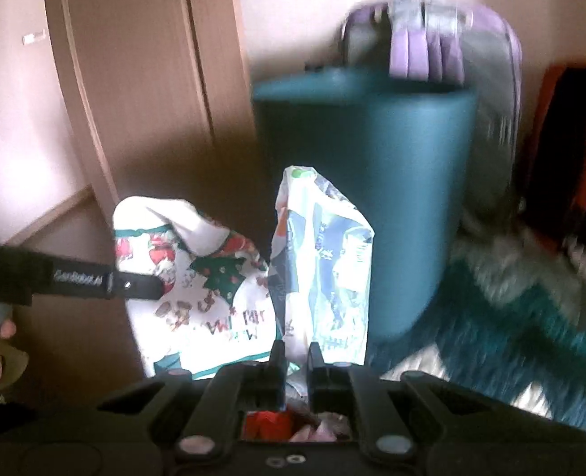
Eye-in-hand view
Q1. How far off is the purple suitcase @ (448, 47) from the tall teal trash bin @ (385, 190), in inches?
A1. 12.5 in

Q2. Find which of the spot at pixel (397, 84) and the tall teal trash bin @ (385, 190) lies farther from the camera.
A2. the spot at pixel (397, 84)

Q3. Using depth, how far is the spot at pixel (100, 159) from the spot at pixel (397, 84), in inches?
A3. 41.9 in

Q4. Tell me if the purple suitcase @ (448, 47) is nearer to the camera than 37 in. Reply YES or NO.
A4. YES

